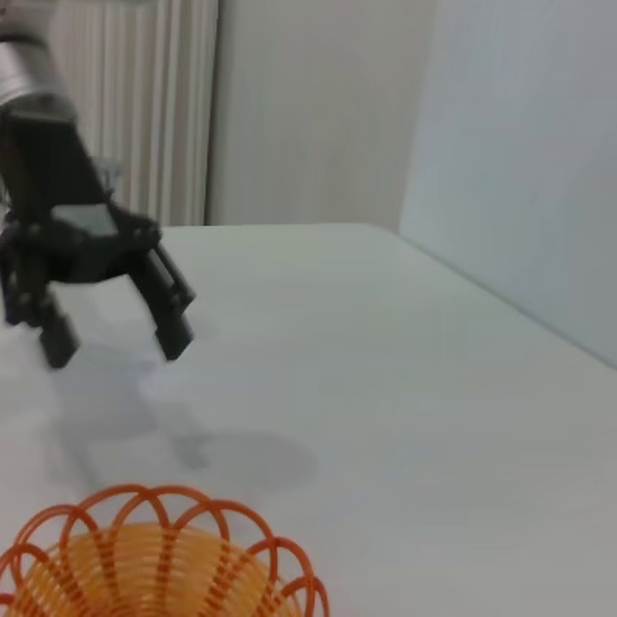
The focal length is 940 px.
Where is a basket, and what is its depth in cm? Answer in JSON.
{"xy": [141, 499], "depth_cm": 41.3}
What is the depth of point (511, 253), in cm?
80.8
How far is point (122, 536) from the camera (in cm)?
40.6
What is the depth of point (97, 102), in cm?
172.3
